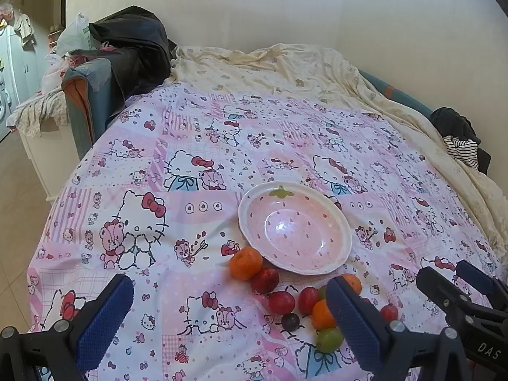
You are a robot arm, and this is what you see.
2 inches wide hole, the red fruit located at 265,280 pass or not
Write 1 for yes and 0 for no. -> 1
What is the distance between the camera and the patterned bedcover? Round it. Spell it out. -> Eight inches.
